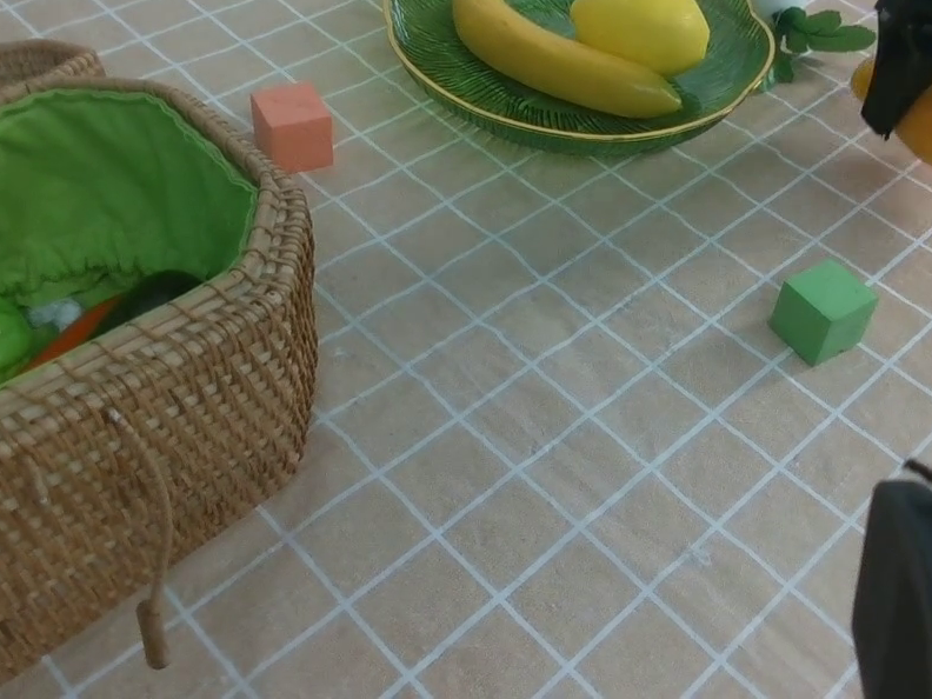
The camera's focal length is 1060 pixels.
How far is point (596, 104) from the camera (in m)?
0.67
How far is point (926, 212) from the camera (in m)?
0.67
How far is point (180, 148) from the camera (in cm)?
44.9
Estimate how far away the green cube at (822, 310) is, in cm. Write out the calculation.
Actual size ≈ 5.0 cm
Edges: (789, 346), (856, 276)
Size in pixels = √((856 − 789)² + (346 − 276)²) = 97 px
Depth = focal length × actual size / size in pixels = 1060 × 5.0 / 97 = 54.6 cm
